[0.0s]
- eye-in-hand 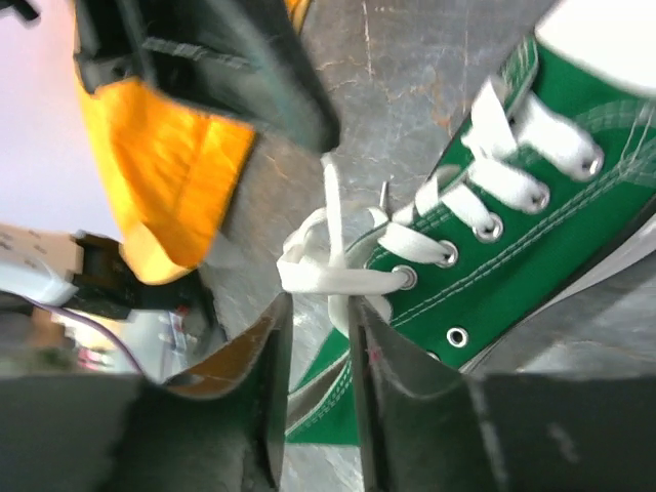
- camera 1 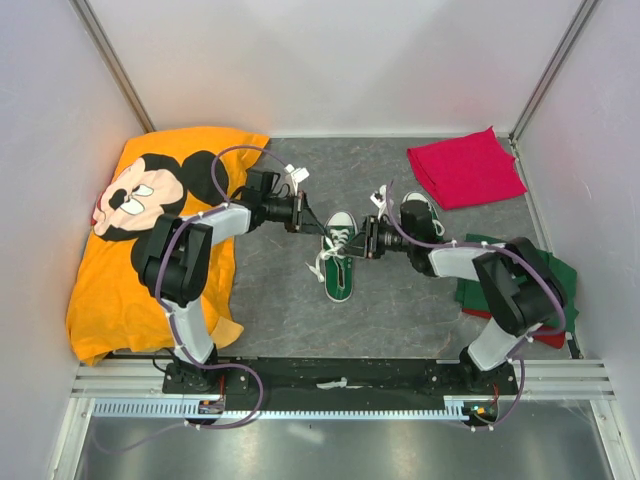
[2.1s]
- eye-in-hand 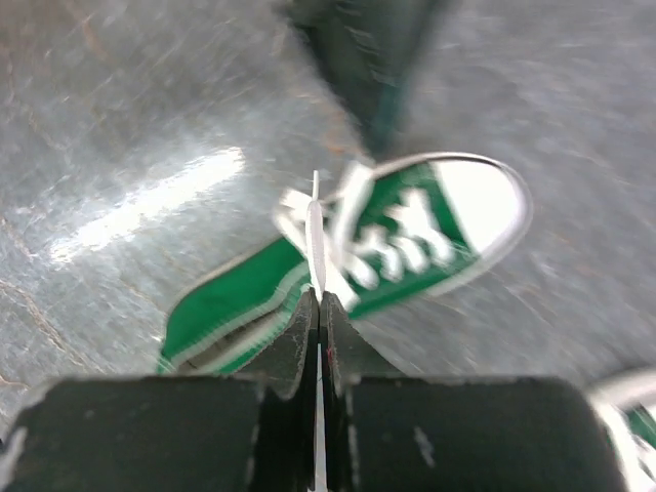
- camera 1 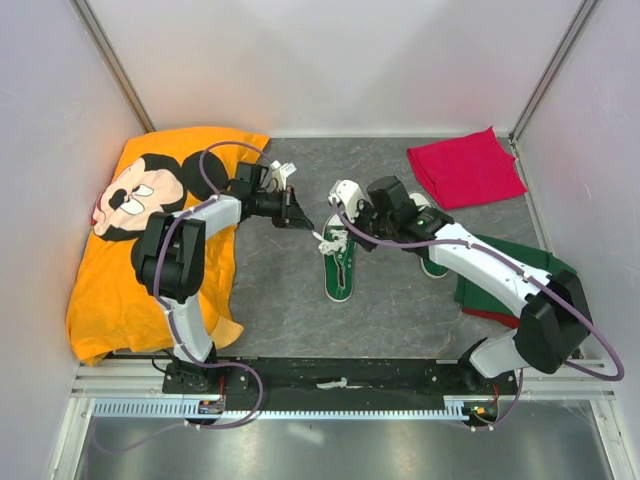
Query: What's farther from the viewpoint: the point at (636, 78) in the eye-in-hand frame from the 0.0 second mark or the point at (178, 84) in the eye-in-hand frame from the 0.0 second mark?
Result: The point at (178, 84) in the eye-in-hand frame from the 0.0 second mark, I'd say.
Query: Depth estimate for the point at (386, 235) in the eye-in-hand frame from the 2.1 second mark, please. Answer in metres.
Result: Roughly 0.241 m from the viewpoint.
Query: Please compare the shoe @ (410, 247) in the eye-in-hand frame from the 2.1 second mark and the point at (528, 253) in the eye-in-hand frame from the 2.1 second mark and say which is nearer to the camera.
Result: The shoe @ (410, 247) in the eye-in-hand frame from the 2.1 second mark.
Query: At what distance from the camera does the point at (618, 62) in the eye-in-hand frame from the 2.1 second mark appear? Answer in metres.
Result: Approximately 0.312 m.
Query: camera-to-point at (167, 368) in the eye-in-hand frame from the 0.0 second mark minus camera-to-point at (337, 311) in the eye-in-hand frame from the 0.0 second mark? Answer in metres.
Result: My estimate is 0.413 m.
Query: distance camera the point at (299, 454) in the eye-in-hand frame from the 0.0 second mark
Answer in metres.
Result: Somewhere near 0.300 m.
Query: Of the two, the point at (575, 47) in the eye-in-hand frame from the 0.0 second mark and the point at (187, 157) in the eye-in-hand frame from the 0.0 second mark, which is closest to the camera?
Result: The point at (575, 47) in the eye-in-hand frame from the 0.0 second mark is in front.
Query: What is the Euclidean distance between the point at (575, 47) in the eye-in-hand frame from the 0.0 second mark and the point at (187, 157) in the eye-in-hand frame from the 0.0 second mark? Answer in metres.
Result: roughly 0.364 m
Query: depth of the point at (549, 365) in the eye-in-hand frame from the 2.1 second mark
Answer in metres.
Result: The depth is 0.306 m.
